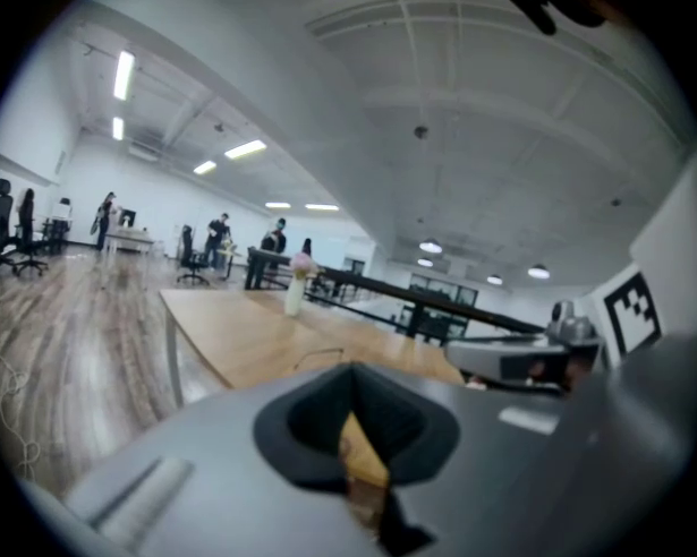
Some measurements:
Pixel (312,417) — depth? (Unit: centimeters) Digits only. 6.3
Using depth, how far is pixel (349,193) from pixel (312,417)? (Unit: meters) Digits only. 2.975
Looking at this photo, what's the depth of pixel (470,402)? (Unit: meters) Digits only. 0.049
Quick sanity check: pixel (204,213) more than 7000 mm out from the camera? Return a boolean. false
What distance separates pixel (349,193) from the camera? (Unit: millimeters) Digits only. 2645
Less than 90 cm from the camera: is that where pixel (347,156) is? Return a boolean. false
